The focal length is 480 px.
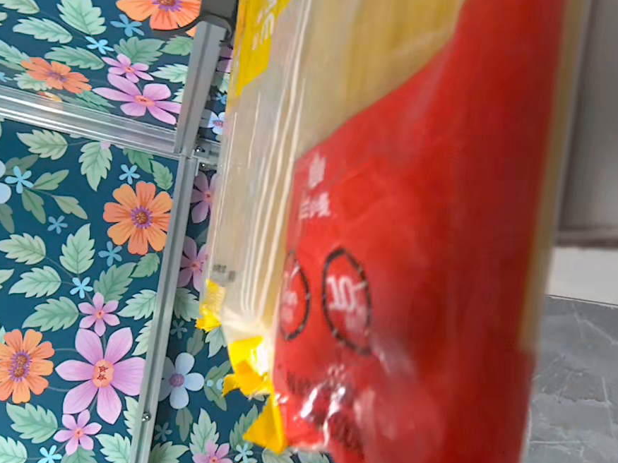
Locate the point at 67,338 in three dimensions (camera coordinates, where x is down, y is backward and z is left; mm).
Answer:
(167, -781, 397)

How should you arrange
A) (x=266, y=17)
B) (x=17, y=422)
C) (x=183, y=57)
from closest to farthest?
(x=266, y=17) < (x=183, y=57) < (x=17, y=422)

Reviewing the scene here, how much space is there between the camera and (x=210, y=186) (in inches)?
35.23

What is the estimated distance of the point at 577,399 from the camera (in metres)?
0.456

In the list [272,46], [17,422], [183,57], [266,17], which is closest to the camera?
[272,46]

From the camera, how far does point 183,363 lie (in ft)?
2.687

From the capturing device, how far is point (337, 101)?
11.8 cm

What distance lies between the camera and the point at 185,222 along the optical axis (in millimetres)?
845

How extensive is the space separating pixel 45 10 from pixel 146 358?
0.484 metres

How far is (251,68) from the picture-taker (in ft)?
0.864

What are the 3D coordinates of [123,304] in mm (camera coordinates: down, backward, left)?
(120, -818, 317)

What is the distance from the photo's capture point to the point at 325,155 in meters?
0.118

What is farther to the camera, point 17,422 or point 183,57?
point 17,422

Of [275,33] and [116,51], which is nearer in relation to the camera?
[275,33]

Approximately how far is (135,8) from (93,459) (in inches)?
24.88

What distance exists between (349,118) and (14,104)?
85.9 cm

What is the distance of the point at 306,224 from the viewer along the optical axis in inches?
4.60

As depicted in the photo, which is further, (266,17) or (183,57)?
(183,57)

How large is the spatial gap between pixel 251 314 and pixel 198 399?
2.338 feet

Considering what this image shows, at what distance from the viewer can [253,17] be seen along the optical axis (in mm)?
287

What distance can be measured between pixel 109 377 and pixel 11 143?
39.8cm

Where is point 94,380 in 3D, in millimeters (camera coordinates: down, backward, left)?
(234, -780, 355)

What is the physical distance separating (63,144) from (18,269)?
0.214 m
